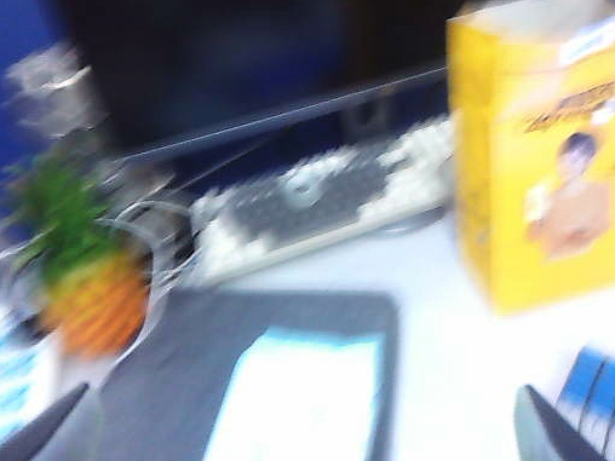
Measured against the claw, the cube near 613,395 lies right.
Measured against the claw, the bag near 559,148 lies right.
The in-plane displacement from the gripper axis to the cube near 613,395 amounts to 19.7 cm to the right and 26.5 cm down.
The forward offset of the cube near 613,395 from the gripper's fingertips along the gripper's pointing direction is 21.6 cm.
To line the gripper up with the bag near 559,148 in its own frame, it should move 17.8 cm to the right and 13.0 cm down.
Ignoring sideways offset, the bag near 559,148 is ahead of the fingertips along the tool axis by 35.6 cm.
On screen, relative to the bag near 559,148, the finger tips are lower.
